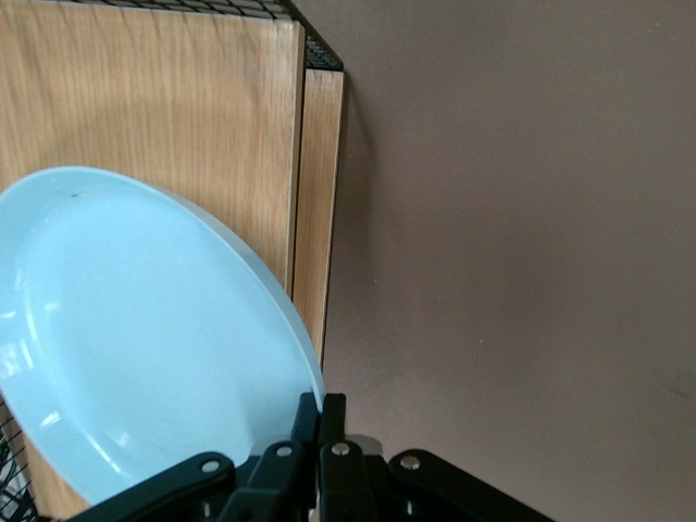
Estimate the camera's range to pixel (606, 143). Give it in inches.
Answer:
Approximately 12 in.
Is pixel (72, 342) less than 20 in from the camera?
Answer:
Yep
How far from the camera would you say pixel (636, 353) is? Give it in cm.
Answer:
I'd say 36 cm.
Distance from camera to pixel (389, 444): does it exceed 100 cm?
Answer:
Nope
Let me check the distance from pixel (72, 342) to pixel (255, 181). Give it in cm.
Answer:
Just about 11 cm.
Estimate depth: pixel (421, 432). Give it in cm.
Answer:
41 cm.
